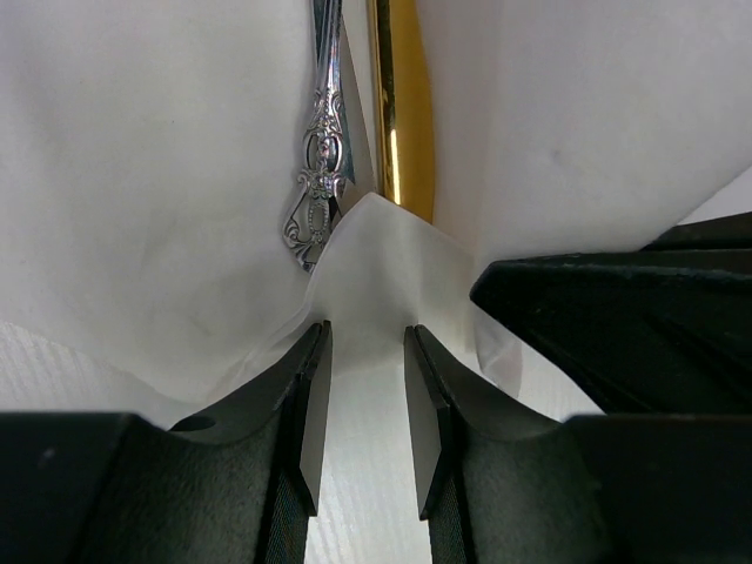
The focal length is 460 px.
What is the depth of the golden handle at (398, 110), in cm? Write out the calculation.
Actual span ≈ 1.7 cm
Edge pixels: (376, 112), (431, 109)
Apparent span = sqrt((431 - 376)^2 + (112 - 109)^2) = 55 px
Depth = focal length * actual span / apparent span = 460 * 1.7 / 55 = 14.2 cm
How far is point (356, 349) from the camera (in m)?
0.156
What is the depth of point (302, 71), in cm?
13.1
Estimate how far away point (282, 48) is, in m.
0.127
